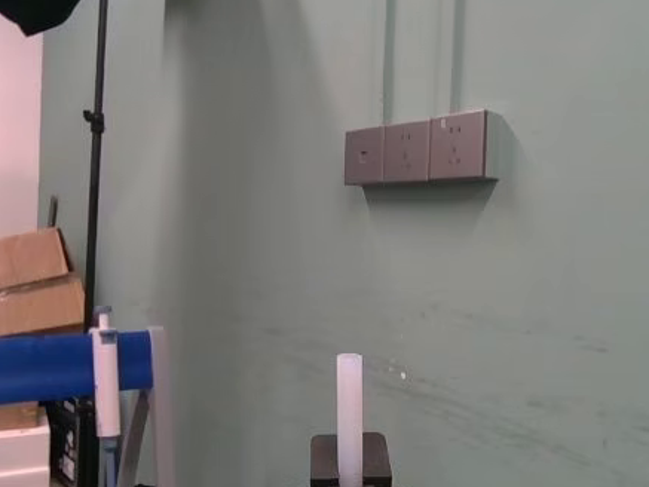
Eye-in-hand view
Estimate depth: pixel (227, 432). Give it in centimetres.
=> 126.6 cm
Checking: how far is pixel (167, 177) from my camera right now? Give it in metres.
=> 1.506 m
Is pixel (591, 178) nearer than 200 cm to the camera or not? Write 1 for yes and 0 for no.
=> 1
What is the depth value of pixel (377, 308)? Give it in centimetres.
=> 92.7 cm
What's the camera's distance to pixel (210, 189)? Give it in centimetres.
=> 133.6 cm
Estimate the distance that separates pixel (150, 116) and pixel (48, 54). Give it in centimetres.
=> 111.7 cm
